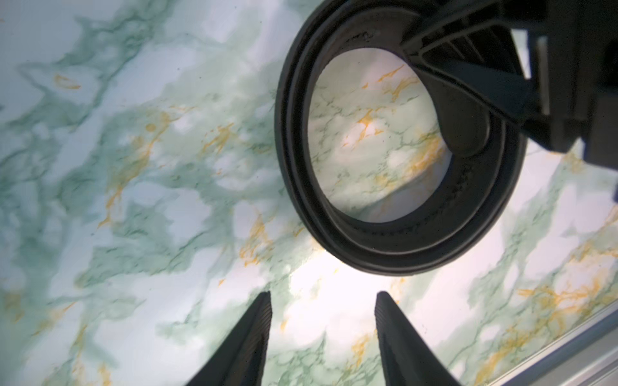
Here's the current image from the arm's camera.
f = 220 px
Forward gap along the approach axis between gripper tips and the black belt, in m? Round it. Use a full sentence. For the fingertips to be even with the black belt, the arm must advance 0.04 meters.
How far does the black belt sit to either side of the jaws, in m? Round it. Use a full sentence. The lateral move that lines the hand up with the black belt is 0.06 meters right.
